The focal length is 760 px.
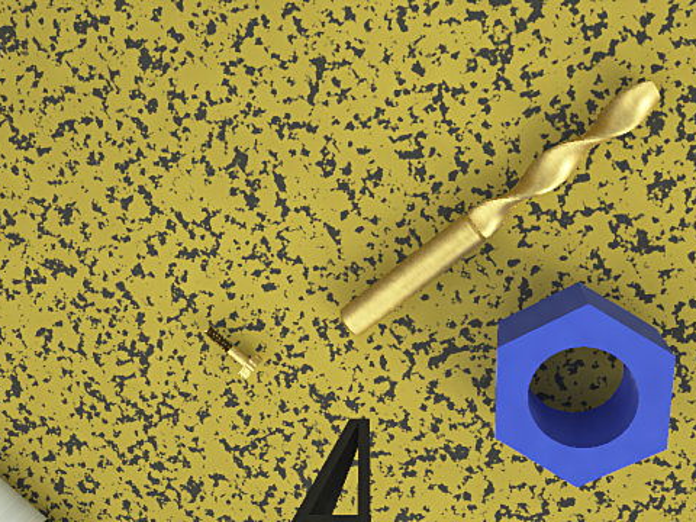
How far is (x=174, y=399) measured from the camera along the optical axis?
0.213m

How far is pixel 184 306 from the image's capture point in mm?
207

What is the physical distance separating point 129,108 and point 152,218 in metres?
0.029

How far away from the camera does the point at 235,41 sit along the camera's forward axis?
0.619 feet

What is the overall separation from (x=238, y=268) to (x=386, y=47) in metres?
0.068

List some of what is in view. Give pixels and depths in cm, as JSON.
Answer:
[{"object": "bolt", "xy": [235, 353], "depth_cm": 20.2}, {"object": "nut", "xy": [603, 425], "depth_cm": 18.1}]

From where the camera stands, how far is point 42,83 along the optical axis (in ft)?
0.658

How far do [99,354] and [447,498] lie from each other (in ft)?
0.339

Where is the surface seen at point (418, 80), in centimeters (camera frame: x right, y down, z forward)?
(1.7, -4.3, 18.3)

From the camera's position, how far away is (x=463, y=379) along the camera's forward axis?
197 millimetres

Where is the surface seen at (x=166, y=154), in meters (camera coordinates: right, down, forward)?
(-0.047, -0.027, 0.198)

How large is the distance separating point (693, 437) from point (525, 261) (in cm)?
6.2

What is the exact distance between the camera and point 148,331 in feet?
0.690

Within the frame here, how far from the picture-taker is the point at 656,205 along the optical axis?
0.179m

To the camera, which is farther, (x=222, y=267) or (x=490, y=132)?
(x=222, y=267)

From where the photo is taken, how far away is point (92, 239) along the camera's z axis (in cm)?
20.8
